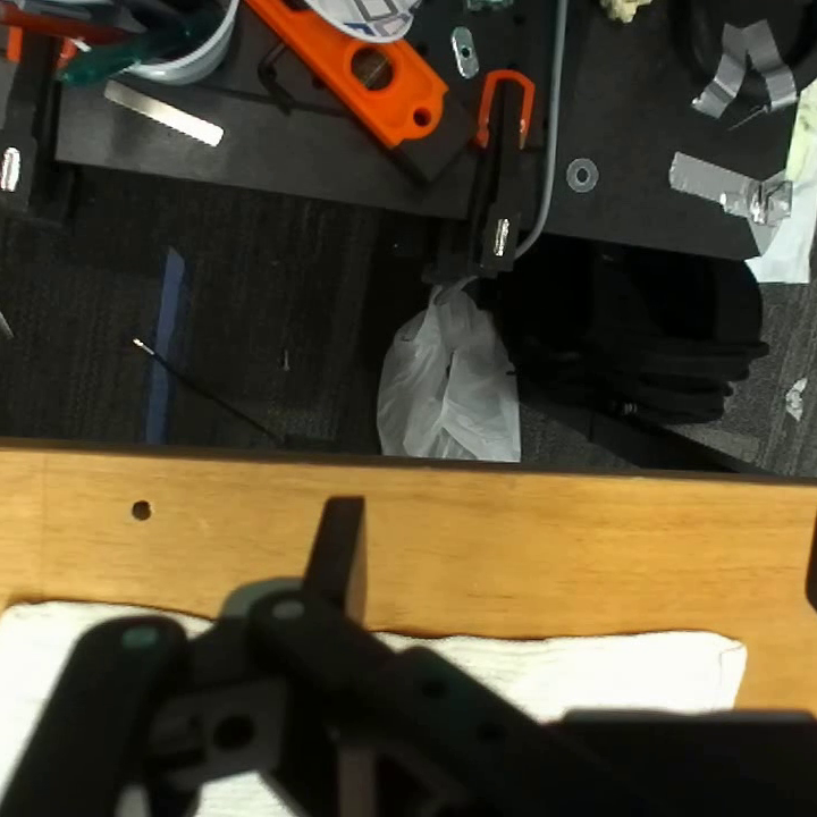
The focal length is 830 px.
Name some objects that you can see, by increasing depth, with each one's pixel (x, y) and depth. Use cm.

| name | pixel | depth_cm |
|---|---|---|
| white round container | [193, 67] | 38.0 |
| orange spirit level | [389, 87] | 40.6 |
| silver tape strip | [755, 44] | 44.4 |
| metal washer | [582, 176] | 46.8 |
| silver tape strip | [764, 204] | 50.0 |
| white plastic bag | [447, 386] | 109.7 |

